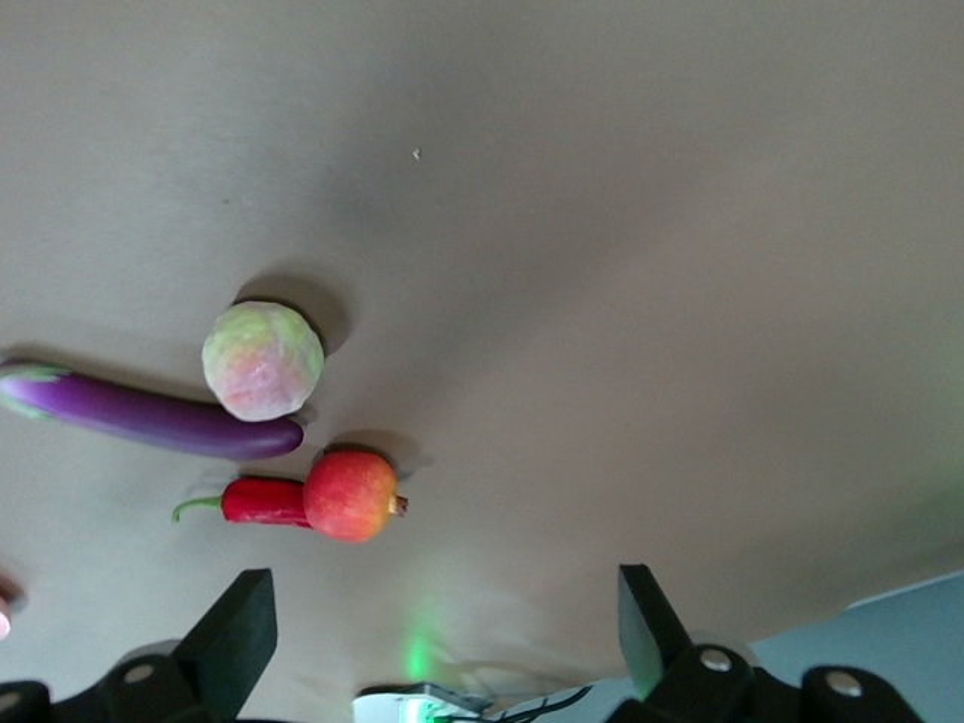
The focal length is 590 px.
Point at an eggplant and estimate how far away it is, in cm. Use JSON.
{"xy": [38, 390], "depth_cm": 42.4}
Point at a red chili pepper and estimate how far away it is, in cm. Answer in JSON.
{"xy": [256, 500], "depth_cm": 53.0}
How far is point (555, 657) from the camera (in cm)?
87.7
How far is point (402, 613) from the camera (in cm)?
76.9
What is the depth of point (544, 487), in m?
0.554
